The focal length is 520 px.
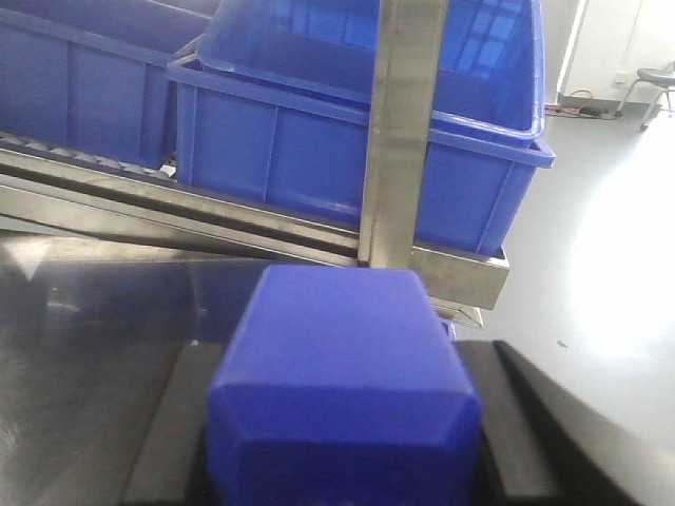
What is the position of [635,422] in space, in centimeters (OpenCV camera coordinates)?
(82.3, 51.1, 143.5)

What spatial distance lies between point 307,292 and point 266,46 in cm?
83.9

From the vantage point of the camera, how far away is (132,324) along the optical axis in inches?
20.41

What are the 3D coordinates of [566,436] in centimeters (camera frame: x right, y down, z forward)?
(3.3, 2.8, 7.4)

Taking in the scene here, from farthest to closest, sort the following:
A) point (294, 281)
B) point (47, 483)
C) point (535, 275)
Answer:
1. point (535, 275)
2. point (47, 483)
3. point (294, 281)

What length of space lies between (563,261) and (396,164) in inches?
75.55

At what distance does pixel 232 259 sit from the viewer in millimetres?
640

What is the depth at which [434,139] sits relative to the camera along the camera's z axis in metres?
0.619

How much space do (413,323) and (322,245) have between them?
58.4 cm

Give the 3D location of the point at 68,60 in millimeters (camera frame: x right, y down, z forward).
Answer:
(-343, -226, 682)

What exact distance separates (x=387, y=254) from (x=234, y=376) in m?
0.559

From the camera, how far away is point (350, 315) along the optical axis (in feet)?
0.312

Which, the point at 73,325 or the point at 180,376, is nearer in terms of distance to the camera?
the point at 180,376

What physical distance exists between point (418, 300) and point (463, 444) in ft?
0.106

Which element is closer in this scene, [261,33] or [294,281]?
[294,281]

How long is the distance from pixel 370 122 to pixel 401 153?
0.047m

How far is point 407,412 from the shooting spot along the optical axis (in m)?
0.073

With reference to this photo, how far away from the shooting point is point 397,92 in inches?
21.04

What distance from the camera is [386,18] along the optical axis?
1.609 ft

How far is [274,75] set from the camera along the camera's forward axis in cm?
63.0

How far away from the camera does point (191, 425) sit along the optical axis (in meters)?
0.082

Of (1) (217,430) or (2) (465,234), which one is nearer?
(1) (217,430)

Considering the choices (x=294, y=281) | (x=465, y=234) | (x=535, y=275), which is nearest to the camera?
(x=294, y=281)
